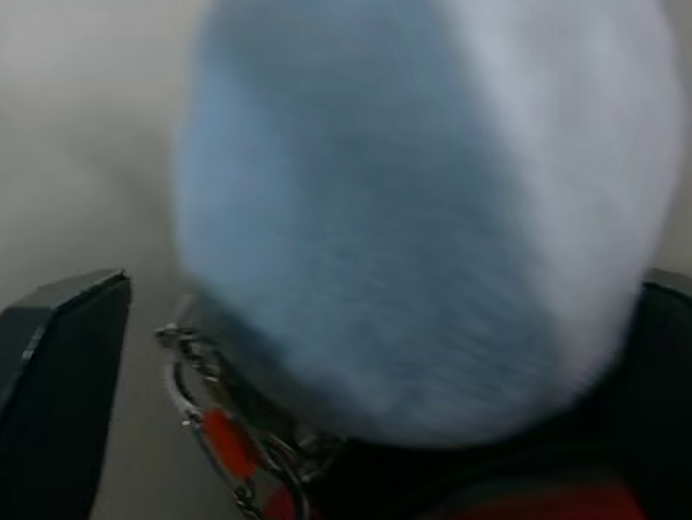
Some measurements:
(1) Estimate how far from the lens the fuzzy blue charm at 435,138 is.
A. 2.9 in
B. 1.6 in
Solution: A.
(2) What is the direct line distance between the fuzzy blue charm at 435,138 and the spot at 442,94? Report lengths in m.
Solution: 0.009 m
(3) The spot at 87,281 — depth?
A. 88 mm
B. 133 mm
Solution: A.
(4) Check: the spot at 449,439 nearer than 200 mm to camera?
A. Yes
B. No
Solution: A.
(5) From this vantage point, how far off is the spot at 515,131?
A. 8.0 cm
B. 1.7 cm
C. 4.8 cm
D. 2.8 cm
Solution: A.
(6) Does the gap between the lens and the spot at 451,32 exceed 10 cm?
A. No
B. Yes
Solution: A.
